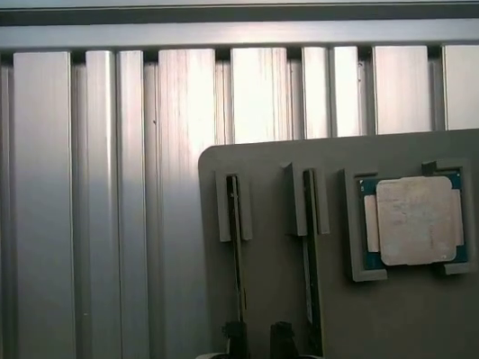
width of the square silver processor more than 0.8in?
yes
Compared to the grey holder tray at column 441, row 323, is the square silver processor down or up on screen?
up
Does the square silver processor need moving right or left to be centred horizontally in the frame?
left
